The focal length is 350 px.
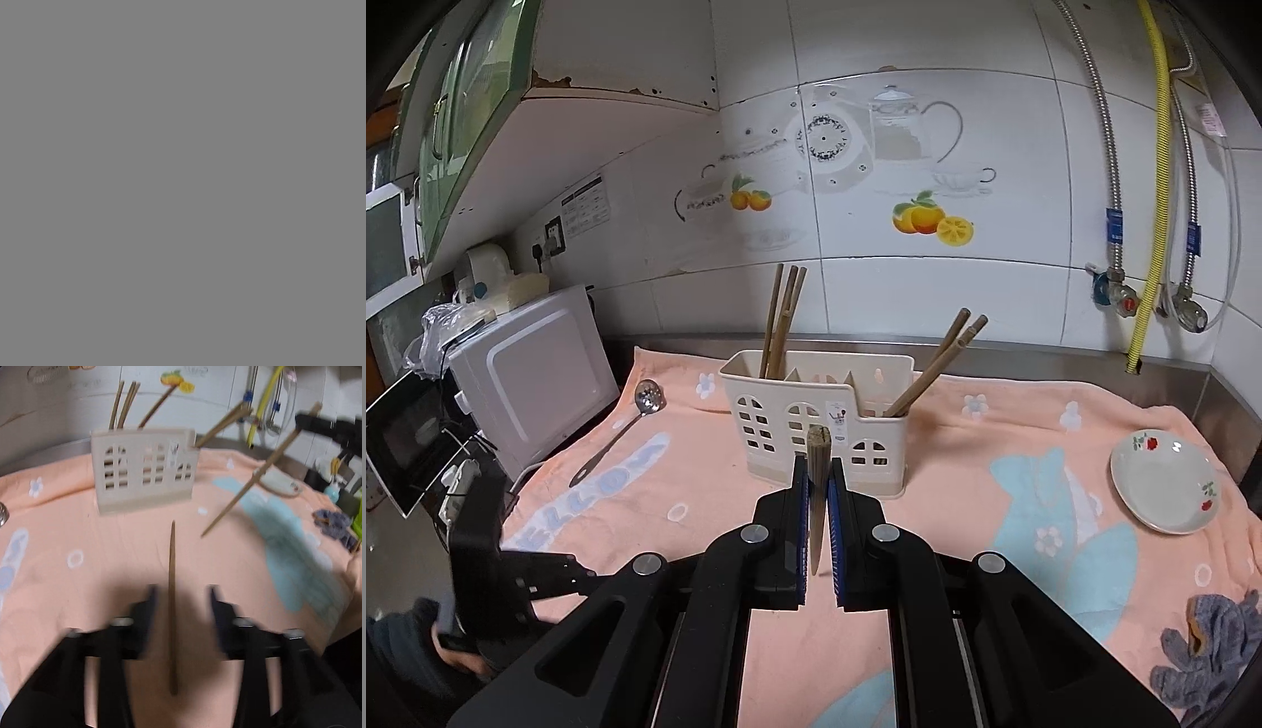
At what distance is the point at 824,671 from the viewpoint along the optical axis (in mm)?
196

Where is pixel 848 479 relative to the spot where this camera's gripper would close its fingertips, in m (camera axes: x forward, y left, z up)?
(0.228, -0.038, -0.068)

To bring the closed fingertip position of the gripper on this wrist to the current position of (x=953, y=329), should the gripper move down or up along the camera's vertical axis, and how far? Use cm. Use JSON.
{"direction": "up", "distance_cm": 7.3}

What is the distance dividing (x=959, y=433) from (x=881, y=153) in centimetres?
37.4

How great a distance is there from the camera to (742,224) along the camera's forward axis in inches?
17.73

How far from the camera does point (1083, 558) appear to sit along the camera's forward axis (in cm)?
22.6

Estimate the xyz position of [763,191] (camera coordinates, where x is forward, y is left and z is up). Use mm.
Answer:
(417, 69, 259)

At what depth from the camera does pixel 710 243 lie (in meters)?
0.48

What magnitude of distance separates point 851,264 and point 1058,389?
12.72 inches

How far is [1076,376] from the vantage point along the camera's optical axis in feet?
1.18

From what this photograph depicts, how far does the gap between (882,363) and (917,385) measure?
0.08 meters

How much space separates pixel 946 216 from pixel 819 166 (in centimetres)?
16.9

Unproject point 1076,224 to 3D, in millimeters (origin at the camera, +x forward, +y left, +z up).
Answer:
(295, -321, 191)

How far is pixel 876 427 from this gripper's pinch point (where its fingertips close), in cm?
19.5

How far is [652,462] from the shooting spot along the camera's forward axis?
1.489 ft

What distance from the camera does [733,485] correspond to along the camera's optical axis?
0.40 metres

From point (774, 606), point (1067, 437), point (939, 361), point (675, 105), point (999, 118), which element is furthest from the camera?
point (1067, 437)

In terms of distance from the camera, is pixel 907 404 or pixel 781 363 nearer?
pixel 907 404

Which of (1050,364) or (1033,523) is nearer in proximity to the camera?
(1033,523)

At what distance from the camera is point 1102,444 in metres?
0.34

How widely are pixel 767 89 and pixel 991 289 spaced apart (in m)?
0.40

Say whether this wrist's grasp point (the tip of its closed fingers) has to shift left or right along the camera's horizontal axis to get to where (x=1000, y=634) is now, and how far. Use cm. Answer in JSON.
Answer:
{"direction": "right", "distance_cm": 3.4}

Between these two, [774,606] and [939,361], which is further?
[939,361]

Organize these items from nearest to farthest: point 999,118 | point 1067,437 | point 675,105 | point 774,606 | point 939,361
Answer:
1. point 774,606
2. point 939,361
3. point 999,118
4. point 675,105
5. point 1067,437

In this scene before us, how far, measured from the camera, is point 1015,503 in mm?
313

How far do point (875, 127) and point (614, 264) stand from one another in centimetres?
52.8

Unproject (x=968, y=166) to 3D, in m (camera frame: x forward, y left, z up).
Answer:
(0.317, -0.181, 0.252)
